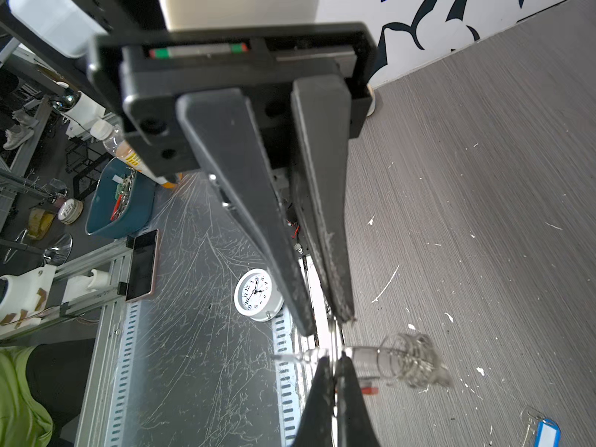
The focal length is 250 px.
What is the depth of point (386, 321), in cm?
41.9
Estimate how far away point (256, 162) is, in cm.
8.1
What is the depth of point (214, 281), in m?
0.546
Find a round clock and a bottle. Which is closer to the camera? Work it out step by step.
Round clock: at (257, 297), depth ≈ 45.6 cm
Bottle: at (108, 132), depth ≈ 56.0 cm
Comparison: 45.6 < 56.0
Closer to the camera: round clock
